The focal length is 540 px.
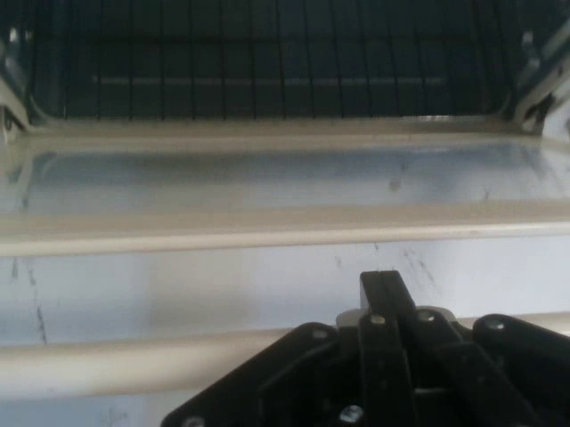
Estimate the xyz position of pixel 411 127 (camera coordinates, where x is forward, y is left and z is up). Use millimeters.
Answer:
(454, -106, 72)

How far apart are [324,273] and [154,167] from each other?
163 millimetres

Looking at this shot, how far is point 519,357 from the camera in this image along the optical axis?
0.129 meters

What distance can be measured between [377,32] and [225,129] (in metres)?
0.162

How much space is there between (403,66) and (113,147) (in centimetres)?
25.3

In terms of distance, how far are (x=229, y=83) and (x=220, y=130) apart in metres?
0.043

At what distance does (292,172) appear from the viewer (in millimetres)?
453

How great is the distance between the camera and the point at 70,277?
409 millimetres

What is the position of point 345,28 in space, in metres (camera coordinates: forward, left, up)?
(0.472, -0.052, 0.161)

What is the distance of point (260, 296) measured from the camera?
0.419m

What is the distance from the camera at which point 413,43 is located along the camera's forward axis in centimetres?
47.5

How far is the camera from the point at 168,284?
415 millimetres

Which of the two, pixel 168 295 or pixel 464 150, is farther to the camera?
pixel 464 150

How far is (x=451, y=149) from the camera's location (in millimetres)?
476

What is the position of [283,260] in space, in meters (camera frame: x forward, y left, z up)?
(0.430, 0.002, -0.038)

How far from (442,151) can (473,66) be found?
7.9 centimetres

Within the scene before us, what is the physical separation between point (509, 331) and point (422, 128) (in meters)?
0.340

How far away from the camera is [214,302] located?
41.5 cm

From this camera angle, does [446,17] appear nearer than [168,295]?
No

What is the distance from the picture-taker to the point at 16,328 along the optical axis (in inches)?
15.52

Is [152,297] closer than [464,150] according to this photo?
Yes
